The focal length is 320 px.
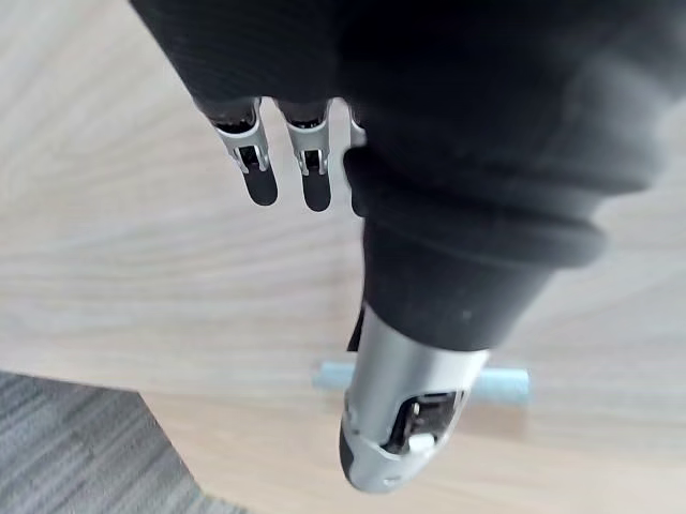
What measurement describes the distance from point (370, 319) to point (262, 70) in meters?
0.051

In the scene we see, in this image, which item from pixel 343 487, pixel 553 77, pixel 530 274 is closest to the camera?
pixel 553 77

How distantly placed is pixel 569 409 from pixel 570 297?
0.123 m

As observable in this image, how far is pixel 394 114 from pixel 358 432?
8.5 centimetres

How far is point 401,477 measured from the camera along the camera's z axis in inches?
3.86

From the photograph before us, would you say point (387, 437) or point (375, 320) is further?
point (387, 437)

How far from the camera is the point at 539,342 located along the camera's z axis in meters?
0.277

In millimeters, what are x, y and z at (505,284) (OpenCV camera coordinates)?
(28, 4, 60)

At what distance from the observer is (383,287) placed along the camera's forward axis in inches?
2.56

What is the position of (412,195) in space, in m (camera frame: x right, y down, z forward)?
(0.010, -0.012, 0.055)

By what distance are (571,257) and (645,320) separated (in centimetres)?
23.8

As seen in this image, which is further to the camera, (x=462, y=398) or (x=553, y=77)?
(x=462, y=398)

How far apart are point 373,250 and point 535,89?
0.036m

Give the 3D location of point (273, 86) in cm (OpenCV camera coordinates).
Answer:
(-1.4, -3.2, 5.8)

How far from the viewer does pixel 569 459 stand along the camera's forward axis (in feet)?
1.068

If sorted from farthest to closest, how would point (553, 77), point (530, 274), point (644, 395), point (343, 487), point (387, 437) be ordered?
point (343, 487) > point (644, 395) > point (387, 437) > point (530, 274) > point (553, 77)

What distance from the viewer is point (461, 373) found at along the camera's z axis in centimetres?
6.6

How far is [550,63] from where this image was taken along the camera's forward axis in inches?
1.51

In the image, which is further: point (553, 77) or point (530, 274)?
point (530, 274)

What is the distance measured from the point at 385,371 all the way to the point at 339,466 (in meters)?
0.492

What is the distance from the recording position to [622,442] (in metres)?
0.295

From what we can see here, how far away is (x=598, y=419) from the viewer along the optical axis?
0.954 ft

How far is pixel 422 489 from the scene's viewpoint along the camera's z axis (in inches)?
16.93
